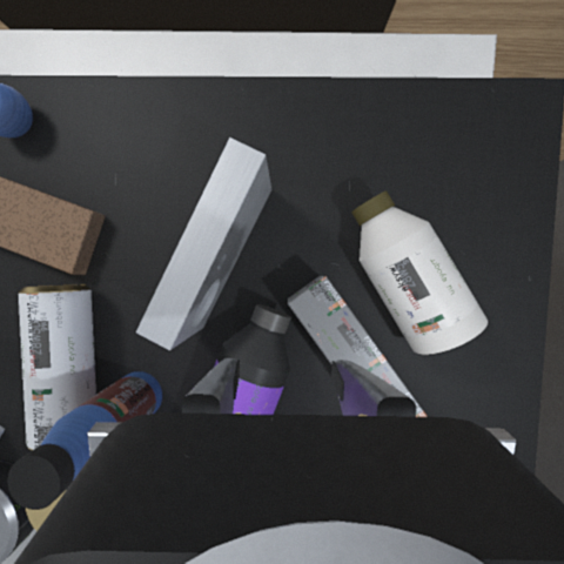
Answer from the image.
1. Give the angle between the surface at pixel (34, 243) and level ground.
0°.
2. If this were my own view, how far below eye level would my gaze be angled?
88°.
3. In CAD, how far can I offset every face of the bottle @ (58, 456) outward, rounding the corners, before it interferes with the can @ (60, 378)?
0.9cm.
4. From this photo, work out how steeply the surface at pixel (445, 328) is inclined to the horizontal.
15°.
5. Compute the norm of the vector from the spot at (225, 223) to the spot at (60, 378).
18.6cm.
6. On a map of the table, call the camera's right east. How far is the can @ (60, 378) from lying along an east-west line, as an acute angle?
88°.
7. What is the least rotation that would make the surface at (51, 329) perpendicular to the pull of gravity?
25°.
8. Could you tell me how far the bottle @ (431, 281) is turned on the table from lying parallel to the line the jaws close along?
59°.
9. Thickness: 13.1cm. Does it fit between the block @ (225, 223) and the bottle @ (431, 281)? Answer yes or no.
No.
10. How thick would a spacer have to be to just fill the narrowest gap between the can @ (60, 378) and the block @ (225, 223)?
7.1cm.
